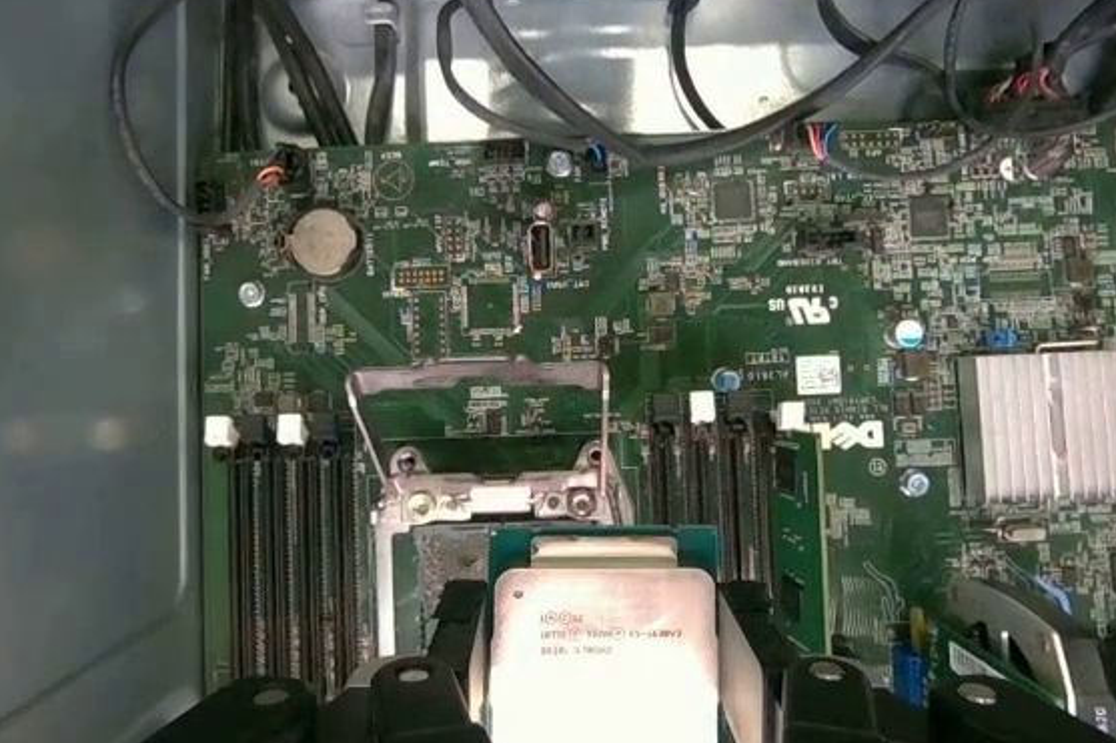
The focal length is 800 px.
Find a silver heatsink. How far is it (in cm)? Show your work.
Location: (1048, 419)
Opposite edges: (1045, 353), (1052, 501)
Size in pixels = √((1052 − 1045)² + (501 − 353)²) = 148 px
Physical size ≈ 4.1 cm
Distance = focal length × physical size ÷ size in pixels = 800 × 4.1 ÷ 148 = 22.2 cm
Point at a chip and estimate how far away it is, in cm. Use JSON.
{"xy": [732, 195], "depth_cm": 23.8}
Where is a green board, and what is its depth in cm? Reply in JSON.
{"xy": [760, 265], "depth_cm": 23.7}
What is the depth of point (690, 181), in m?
0.24
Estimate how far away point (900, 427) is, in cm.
23.2
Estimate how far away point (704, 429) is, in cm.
22.4
